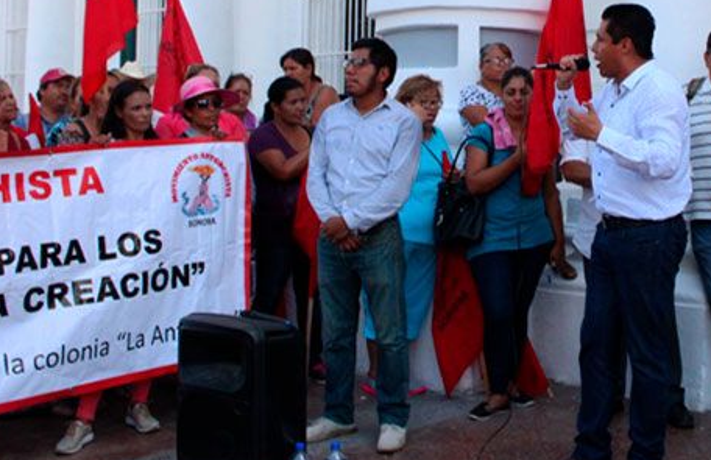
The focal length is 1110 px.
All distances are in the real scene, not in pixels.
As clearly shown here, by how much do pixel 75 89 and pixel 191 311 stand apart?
2567 mm

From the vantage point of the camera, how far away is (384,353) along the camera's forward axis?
547 centimetres

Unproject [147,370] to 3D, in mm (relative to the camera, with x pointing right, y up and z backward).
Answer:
(-1094, -738, -5798)

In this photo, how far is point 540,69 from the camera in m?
5.51

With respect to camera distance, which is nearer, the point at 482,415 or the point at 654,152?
the point at 654,152

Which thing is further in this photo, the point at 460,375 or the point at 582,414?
the point at 460,375

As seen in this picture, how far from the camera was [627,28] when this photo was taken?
4.69 m

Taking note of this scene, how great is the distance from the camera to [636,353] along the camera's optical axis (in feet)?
15.3

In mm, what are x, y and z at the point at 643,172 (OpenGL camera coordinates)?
(1146, 230, -4445)

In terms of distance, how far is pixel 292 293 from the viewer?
7.07 m

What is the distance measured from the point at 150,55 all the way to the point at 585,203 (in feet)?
25.4

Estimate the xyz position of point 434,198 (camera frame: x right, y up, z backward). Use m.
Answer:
(0.46, 0.18, -6.48)

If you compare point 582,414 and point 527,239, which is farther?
point 527,239

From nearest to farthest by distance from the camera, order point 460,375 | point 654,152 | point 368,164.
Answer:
point 654,152 < point 368,164 < point 460,375

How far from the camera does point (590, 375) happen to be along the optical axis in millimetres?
4910

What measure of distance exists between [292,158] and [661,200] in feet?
8.18

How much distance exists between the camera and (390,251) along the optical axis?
215 inches

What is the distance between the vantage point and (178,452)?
4.80m

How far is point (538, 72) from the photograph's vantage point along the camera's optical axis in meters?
5.68

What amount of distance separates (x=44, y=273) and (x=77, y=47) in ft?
27.9

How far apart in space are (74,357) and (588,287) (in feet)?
8.28

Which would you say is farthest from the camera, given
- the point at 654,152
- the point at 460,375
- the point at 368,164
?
the point at 460,375

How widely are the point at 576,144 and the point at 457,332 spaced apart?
1.53 metres
